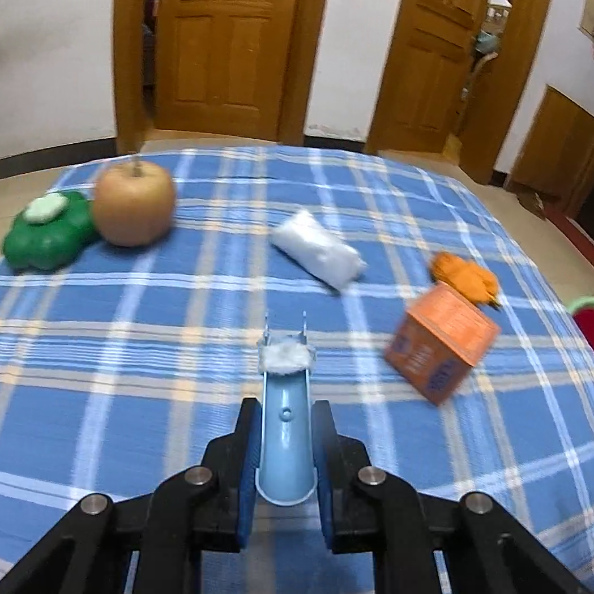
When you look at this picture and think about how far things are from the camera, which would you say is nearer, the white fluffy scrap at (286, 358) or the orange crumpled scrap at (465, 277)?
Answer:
the white fluffy scrap
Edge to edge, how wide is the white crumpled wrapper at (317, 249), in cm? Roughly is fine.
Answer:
3 centimeters
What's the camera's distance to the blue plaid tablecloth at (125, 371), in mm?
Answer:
180 millimeters
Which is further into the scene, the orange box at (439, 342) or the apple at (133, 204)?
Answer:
the apple
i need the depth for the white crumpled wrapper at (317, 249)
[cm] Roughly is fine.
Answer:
24 centimeters
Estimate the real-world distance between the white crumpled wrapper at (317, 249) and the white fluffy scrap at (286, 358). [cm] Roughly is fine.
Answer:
13 centimeters
